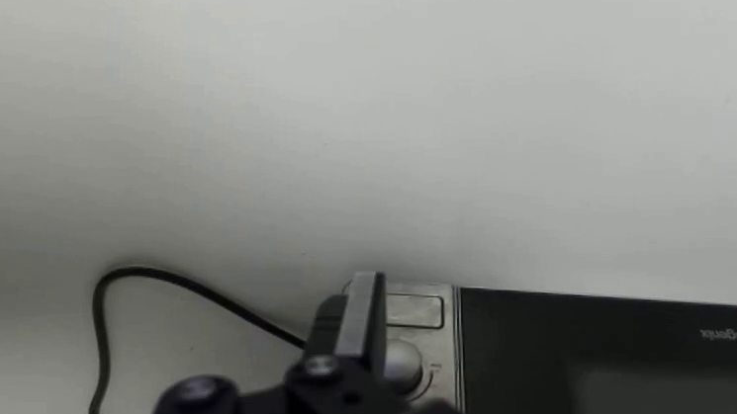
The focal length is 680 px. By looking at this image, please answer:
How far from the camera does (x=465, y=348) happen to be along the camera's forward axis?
0.419 metres

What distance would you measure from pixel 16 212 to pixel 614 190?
1.261 feet

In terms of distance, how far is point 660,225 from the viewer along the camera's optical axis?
43.0cm

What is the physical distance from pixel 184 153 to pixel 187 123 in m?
0.024

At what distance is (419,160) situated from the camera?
0.410 meters

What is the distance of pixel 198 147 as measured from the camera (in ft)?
1.362

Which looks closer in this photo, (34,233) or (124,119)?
(124,119)

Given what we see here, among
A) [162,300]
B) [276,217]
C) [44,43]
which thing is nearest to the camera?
[44,43]

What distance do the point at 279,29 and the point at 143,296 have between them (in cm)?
24.6

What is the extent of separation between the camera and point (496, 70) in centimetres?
36.6

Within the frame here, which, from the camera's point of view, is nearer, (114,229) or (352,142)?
(352,142)

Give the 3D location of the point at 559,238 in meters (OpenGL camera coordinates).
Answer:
(0.128, -0.021, -0.444)

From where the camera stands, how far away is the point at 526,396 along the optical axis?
394 mm

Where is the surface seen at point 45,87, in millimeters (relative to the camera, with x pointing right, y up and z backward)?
(-178, 66, -395)

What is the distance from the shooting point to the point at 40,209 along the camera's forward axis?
1.501 ft

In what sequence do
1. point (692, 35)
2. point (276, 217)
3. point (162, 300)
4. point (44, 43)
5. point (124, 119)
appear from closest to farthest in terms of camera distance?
point (692, 35) → point (44, 43) → point (124, 119) → point (276, 217) → point (162, 300)

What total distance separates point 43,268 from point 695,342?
0.448 metres

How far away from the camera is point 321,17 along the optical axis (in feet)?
1.160

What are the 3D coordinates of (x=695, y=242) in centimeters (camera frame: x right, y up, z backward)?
(22.1, -2.4, -43.8)

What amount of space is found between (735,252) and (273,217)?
1.026ft

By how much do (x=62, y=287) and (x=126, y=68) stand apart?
0.201 m

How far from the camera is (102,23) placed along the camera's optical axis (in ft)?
1.202

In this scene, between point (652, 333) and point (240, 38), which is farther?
point (652, 333)
